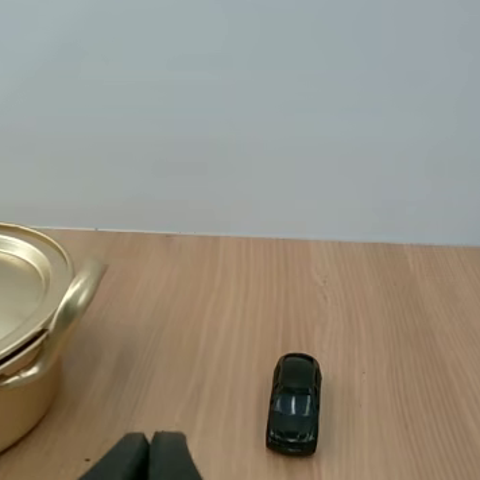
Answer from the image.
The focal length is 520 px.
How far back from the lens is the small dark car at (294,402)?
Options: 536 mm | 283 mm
283 mm
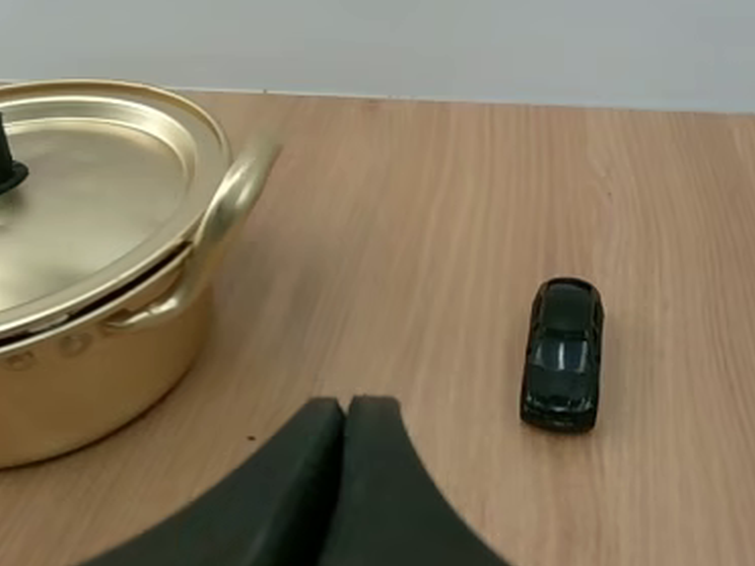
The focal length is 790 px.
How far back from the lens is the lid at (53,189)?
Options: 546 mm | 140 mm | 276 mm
276 mm
